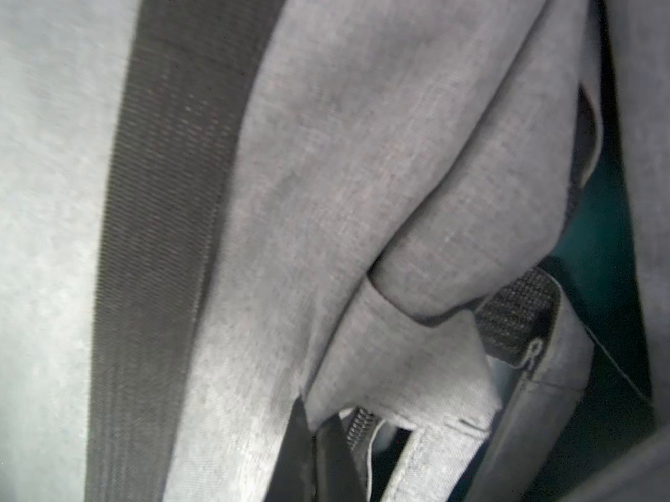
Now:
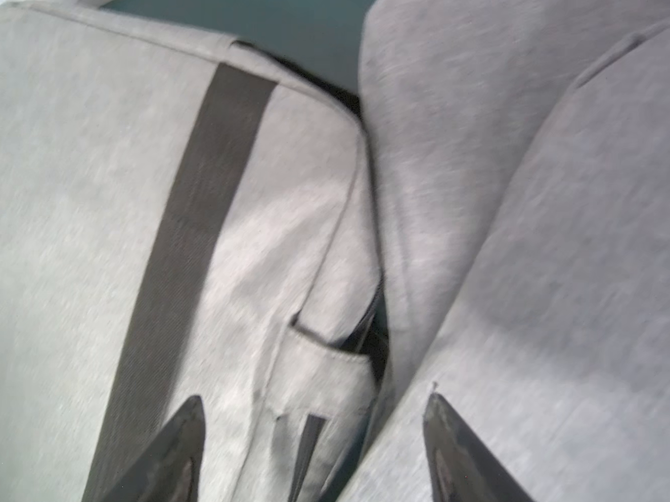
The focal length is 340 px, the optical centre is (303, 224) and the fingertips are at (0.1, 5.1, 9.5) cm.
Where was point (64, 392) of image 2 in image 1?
[37, 351]
